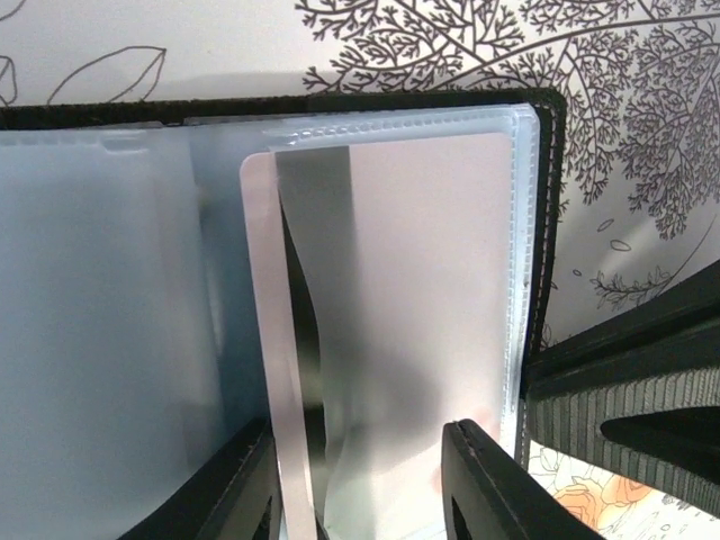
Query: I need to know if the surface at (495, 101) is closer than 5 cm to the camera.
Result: No.
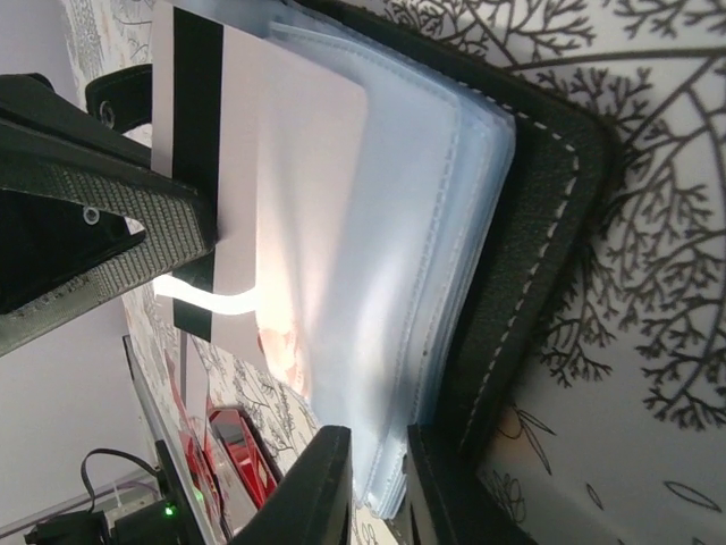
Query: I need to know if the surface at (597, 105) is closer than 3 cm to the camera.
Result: No.
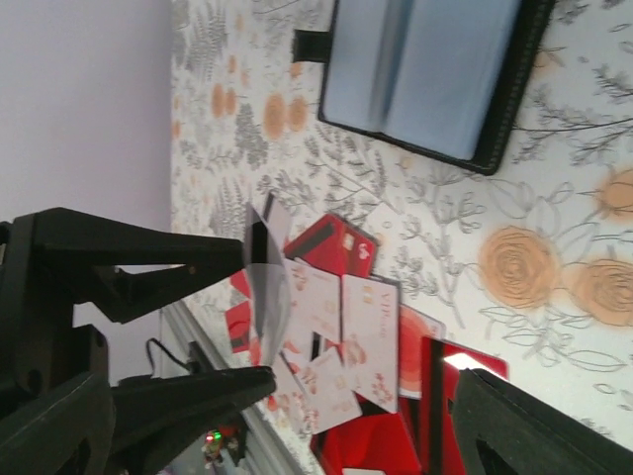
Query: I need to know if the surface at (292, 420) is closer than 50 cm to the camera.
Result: Yes.
